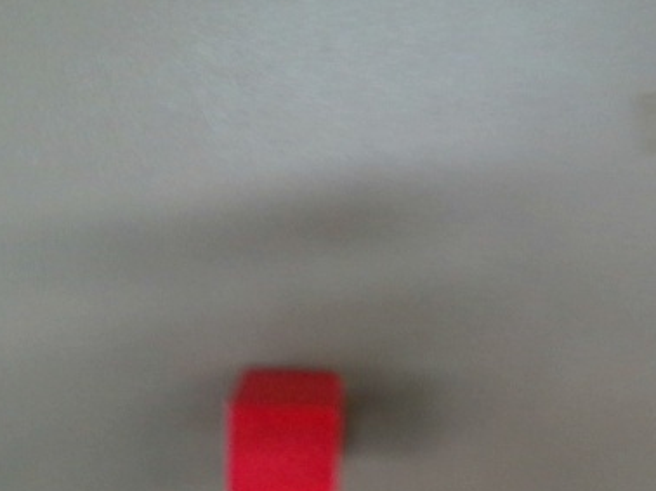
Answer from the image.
d(the spot at pixel x=176, y=14, the spot at pixel x=545, y=98) (inches) = 7
lens-to-spot at pixel x=530, y=9 distance (inches) = 12
range to the spot at pixel x=545, y=98 (inches) = 13
the spot at pixel x=94, y=386 distance from viewpoint (inches) = 14
the spot at pixel x=582, y=125 range from camera (inches) = 13
